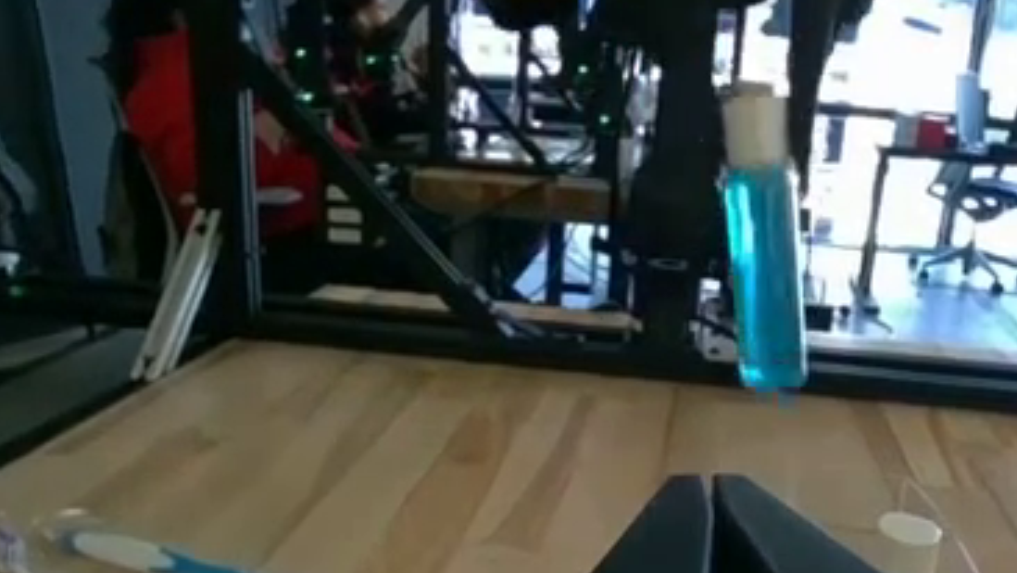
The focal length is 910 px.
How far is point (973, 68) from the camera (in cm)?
414.9
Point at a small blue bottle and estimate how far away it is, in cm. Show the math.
Location: (759, 179)
Edge pixels: (752, 83), (774, 391)
Size in pixels = sqrt((774 - 752)**2 + (391 - 83)**2) = 309 px
True size ~ 9.6 cm
Distance from the camera = focal length * true size / size in pixels = 910 * 9.6 / 309 = 28.3 cm
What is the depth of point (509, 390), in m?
0.694
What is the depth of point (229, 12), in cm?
67.3
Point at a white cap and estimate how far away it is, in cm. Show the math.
Location: (751, 107)
Edge pixels: (754, 84), (754, 165)
Size in pixels = 165 - 84 = 81 px
True size ~ 2.4 cm
Distance from the camera = focal length * true size / size in pixels = 910 * 2.4 / 81 = 27.0 cm
